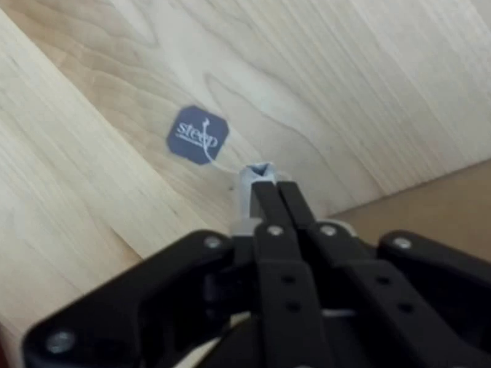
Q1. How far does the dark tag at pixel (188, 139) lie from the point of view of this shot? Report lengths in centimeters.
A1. 23.5 cm

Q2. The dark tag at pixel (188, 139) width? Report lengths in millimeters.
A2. 28 mm

